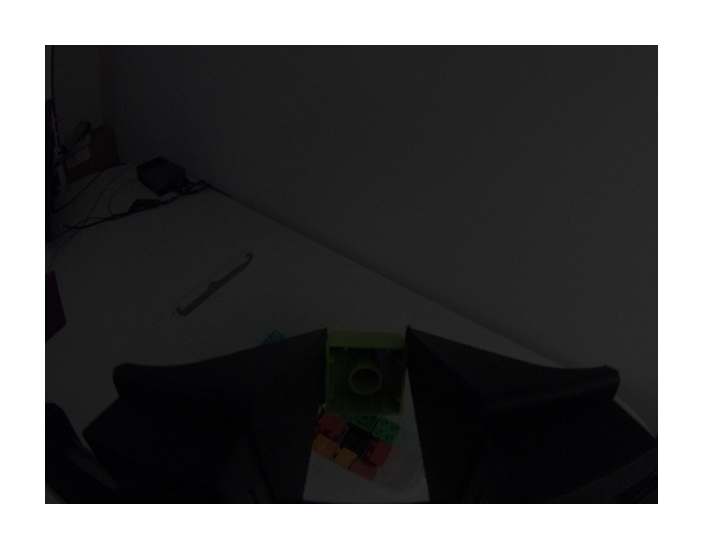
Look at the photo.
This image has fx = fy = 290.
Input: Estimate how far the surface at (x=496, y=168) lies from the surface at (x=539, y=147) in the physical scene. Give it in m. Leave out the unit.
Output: 0.075
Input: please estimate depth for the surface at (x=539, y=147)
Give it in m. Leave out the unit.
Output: 0.310
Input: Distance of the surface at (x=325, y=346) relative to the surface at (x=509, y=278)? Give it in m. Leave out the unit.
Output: 0.448
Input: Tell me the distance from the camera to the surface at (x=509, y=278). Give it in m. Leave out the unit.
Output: 0.449
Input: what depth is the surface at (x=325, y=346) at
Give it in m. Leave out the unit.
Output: 0.100
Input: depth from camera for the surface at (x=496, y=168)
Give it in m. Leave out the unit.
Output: 0.365
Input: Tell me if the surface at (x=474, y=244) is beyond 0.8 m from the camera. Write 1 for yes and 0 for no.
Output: 0
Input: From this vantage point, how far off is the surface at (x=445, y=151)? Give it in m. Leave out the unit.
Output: 0.397
